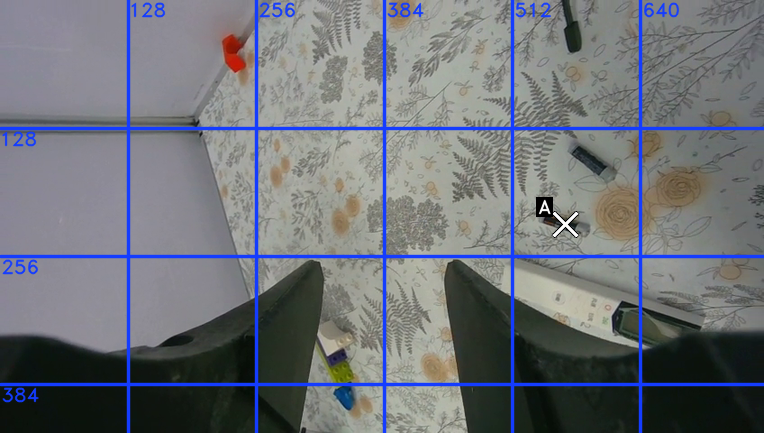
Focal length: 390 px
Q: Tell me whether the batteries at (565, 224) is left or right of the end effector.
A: Right
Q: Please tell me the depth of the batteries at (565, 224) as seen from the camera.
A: 33.8 centimeters
